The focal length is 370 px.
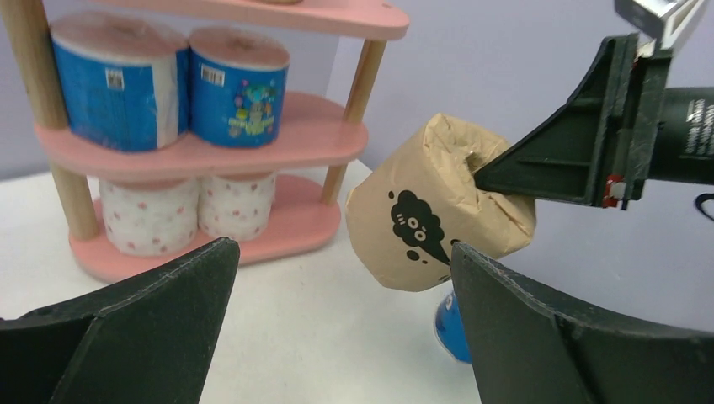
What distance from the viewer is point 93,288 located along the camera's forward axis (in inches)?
17.94

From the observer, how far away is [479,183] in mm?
268

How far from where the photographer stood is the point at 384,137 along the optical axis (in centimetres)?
84.3

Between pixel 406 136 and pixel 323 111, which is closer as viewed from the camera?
pixel 323 111

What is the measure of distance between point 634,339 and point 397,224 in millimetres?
211

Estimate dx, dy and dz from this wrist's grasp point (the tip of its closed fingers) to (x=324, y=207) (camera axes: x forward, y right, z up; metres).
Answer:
(0.498, -0.049, 0.016)

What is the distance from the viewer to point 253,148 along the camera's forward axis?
43.5 cm

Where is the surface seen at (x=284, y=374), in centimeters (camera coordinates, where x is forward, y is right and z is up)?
(44.2, -8.6, -20.5)

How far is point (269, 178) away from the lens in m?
0.494

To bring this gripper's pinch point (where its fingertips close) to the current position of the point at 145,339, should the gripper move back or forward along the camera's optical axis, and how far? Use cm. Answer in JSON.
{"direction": "back", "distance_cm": 6.4}

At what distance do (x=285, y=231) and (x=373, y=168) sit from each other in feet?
1.222

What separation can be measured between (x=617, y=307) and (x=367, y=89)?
558 millimetres

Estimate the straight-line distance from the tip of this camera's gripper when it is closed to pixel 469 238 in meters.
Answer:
0.121

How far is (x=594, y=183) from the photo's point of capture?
0.713 ft

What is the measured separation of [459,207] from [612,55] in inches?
4.93

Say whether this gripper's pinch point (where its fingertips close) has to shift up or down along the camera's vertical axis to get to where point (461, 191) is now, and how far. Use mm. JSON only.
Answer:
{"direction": "up", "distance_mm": 27}

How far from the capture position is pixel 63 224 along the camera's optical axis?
511 mm

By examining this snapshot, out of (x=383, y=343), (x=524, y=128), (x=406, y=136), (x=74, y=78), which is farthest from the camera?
(x=406, y=136)

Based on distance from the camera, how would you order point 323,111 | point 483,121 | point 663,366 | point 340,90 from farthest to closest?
point 340,90
point 483,121
point 323,111
point 663,366

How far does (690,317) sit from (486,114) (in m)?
0.450

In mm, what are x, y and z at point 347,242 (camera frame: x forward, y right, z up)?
(639, -13, -63)

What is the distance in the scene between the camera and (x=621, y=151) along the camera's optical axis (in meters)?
0.221

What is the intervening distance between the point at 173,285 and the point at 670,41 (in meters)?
0.297

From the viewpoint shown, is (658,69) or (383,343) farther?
(383,343)

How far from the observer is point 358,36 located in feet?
1.218

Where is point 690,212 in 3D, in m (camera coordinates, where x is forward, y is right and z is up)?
(0.513, 0.479, -0.008)

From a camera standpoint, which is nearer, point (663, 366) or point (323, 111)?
point (663, 366)
